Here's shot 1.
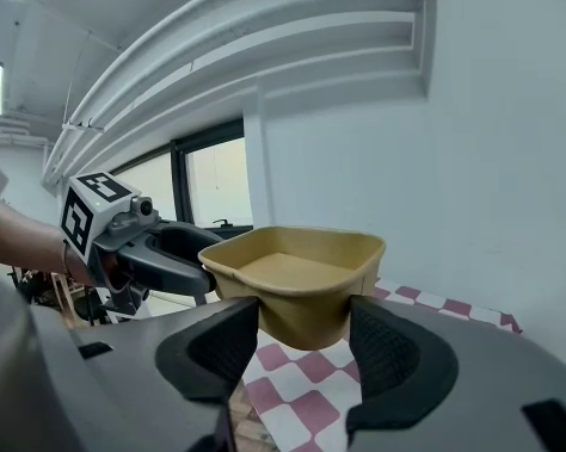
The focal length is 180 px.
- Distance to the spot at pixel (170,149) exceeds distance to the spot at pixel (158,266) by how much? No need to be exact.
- Estimated 1.38m.
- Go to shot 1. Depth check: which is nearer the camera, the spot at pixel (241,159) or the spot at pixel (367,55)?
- It's the spot at pixel (367,55).
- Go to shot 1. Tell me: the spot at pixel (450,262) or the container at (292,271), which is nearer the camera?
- That's the container at (292,271).
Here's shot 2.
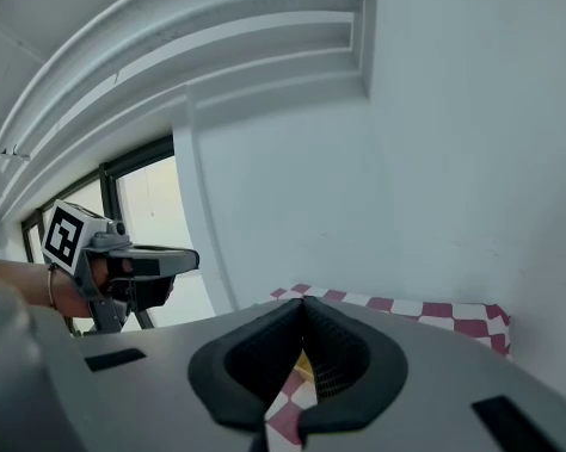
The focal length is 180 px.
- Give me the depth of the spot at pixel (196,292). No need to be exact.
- 1.22m, roughly.
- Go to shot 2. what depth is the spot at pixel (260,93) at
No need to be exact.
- The spot at pixel (260,93) sits about 0.80m away.
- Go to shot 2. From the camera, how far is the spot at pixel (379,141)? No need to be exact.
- It's roughly 0.79m from the lens.
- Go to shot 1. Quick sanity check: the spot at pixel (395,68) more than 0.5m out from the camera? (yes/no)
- Yes.
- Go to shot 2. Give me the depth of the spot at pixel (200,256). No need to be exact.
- Estimated at 0.89m.
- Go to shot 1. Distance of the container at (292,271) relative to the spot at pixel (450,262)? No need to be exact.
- It's about 0.98m.
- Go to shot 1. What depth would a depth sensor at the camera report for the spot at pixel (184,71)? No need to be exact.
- Roughly 0.88m.
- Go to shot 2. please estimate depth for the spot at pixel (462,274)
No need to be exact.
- Depth: 0.44m.
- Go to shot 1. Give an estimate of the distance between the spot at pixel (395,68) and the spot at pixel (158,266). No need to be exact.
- Roughly 1.27m in a straight line.
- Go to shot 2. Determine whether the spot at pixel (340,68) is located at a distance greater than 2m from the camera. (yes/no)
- No.
